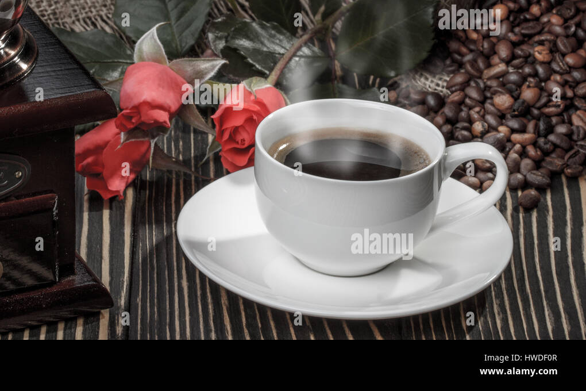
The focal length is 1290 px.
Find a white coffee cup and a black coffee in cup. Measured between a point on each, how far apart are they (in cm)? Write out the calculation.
White coffee cup: at (359, 204), depth ≈ 52.9 cm
Black coffee in cup: at (350, 154), depth ≈ 57.5 cm
Offset across the image ≈ 1.9 cm
Depth offset = 57.5 - 52.9 = 4.6 cm
Total distance = sqrt(offset across the image^2 + depth offset^2) = sqrt(1.9^2 + 4.6^2) = 5.0 cm
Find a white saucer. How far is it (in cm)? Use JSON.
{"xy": [328, 294], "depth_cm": 54.8}
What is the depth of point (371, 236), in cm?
53.7
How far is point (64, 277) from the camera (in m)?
0.58
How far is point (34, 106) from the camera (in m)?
0.53
